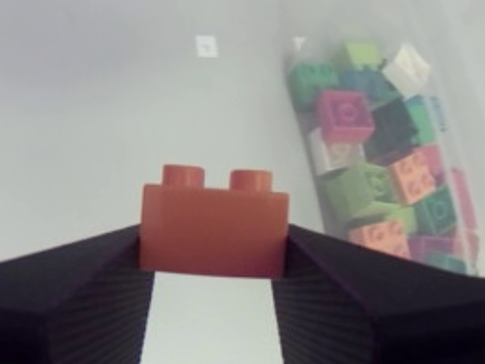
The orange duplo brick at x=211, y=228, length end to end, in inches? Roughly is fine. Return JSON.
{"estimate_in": 1}
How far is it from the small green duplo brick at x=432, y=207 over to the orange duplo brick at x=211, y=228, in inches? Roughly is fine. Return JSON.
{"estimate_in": 5}
